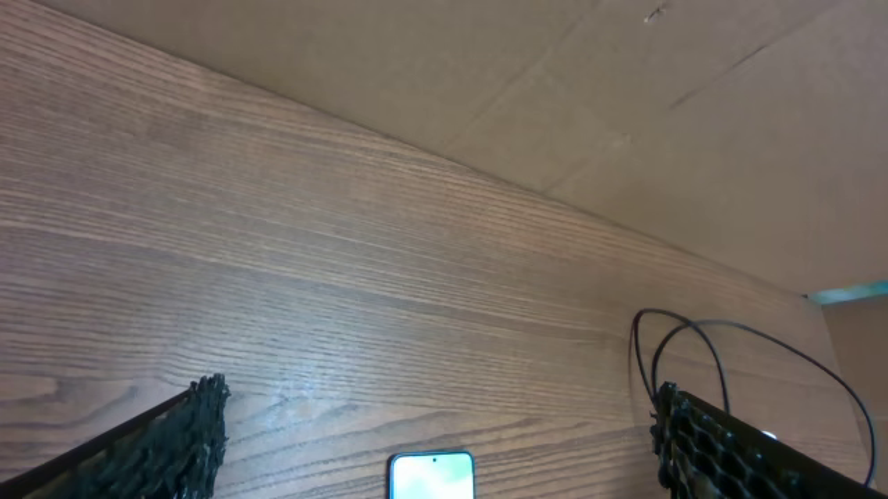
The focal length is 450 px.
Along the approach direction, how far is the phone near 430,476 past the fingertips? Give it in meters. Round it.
0.17 meters
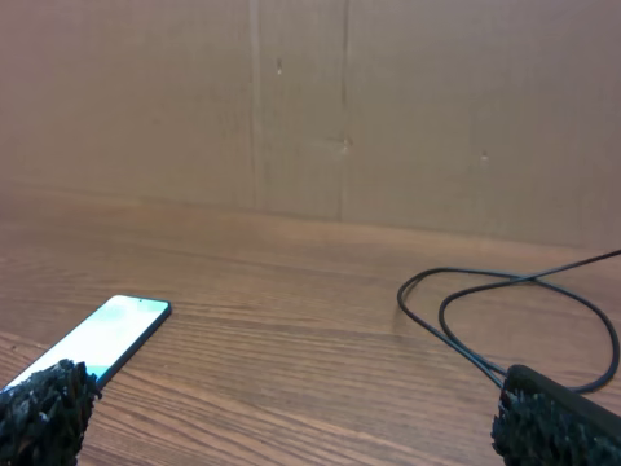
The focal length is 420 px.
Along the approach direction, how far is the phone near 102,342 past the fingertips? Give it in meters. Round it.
0.24 meters
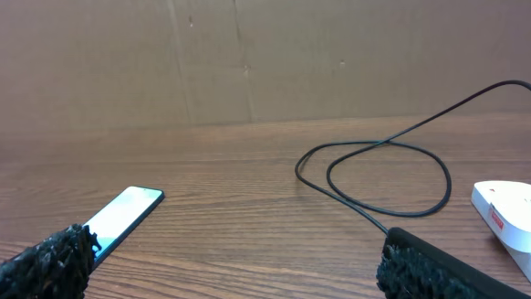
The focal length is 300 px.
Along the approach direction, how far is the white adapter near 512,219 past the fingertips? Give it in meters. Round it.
0.13 meters
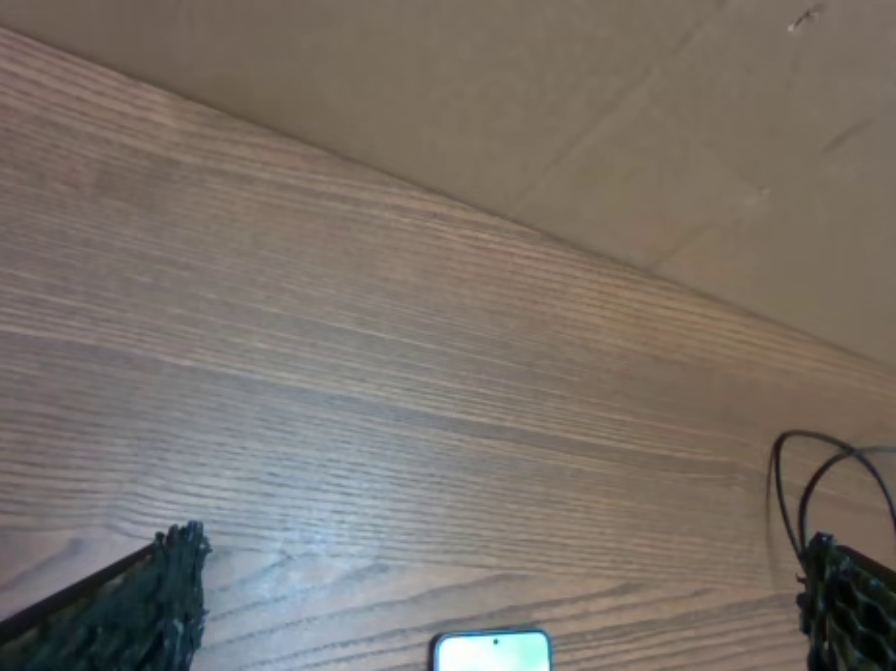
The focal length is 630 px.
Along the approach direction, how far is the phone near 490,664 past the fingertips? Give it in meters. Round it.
0.17 meters
